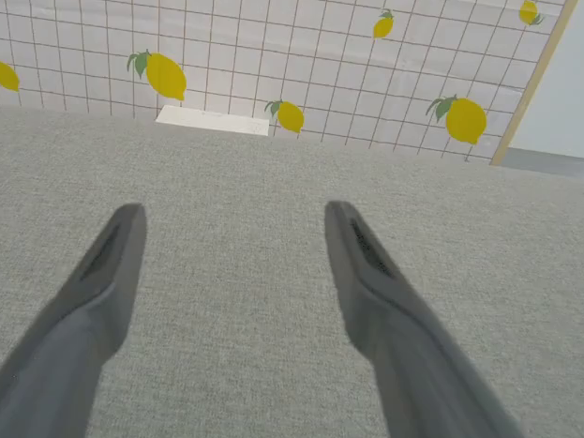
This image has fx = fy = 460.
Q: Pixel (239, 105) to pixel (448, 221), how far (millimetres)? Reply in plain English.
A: Just about 633 millimetres.
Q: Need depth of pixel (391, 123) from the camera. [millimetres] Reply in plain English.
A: Maybe 917 millimetres.
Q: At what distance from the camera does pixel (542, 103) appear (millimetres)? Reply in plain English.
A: Roughly 1095 millimetres.
